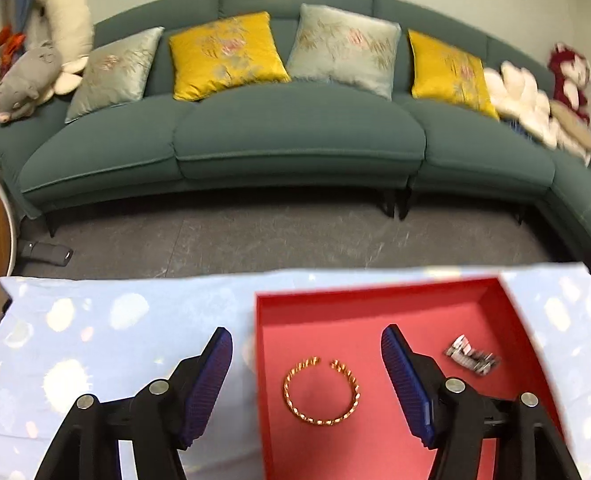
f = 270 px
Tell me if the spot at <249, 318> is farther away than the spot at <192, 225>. no
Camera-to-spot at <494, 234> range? ~37.0 inches
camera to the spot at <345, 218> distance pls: ~37.8 inches
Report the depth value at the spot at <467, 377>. ~7.5 inches
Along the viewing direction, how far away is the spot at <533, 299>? ~9.9 inches
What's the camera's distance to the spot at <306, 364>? ~8.0 inches
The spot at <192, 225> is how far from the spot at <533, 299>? ~37.5 inches
